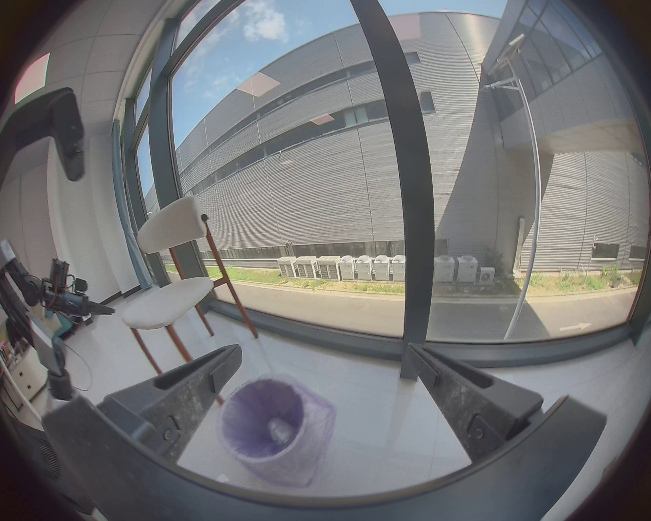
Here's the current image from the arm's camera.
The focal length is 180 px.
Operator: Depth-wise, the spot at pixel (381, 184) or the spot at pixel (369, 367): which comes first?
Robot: The spot at pixel (381, 184)
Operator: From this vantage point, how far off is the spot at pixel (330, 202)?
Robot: 0.56 metres
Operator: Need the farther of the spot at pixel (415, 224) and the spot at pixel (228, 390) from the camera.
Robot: The spot at pixel (228, 390)
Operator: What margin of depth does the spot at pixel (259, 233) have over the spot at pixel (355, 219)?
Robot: 0.23 metres
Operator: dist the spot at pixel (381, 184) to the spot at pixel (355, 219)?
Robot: 0.14 metres
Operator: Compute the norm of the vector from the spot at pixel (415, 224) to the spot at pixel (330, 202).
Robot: 0.31 metres
